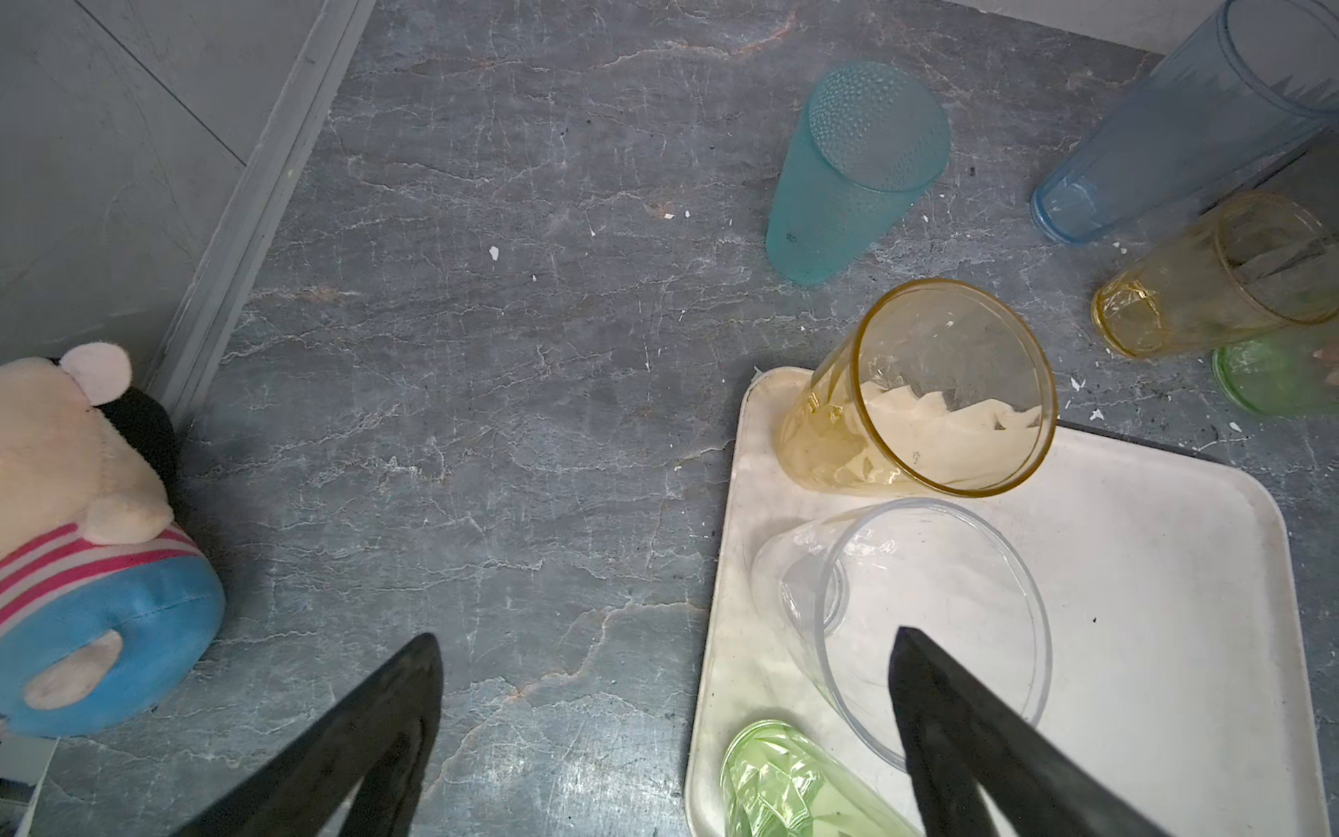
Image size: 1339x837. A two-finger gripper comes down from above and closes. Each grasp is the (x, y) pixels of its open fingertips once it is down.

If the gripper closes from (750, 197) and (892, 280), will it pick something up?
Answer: No

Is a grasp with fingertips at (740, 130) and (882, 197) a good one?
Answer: No

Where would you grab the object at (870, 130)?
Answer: [[788, 127], [921, 209]]

